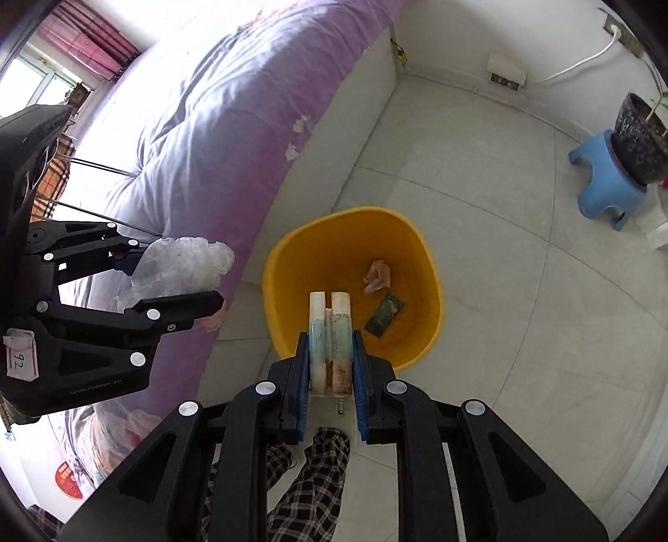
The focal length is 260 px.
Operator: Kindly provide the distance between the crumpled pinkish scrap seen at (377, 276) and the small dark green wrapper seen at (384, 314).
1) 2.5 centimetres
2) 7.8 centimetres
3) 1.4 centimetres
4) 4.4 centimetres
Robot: 2
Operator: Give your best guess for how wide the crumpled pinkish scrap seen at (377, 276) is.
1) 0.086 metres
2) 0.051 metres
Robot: 2
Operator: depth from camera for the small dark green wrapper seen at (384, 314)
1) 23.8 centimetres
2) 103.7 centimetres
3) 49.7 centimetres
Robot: 3
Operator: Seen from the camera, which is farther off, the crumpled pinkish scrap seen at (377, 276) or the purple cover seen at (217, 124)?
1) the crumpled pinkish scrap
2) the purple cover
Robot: 1
